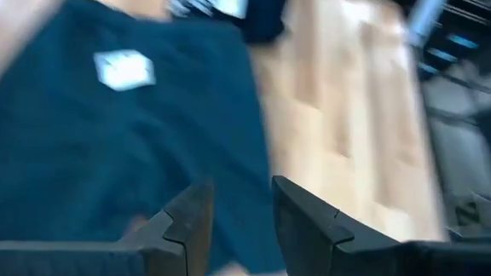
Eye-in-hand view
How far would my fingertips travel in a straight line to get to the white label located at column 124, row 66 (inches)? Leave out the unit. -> 10.6
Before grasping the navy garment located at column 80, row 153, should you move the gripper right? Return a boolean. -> False
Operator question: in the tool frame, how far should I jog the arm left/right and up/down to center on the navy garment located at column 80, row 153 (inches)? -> left: 6.0, then down: 2.0
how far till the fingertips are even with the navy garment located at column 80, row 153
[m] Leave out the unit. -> 0.160
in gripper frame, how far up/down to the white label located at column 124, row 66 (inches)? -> up: 1.1
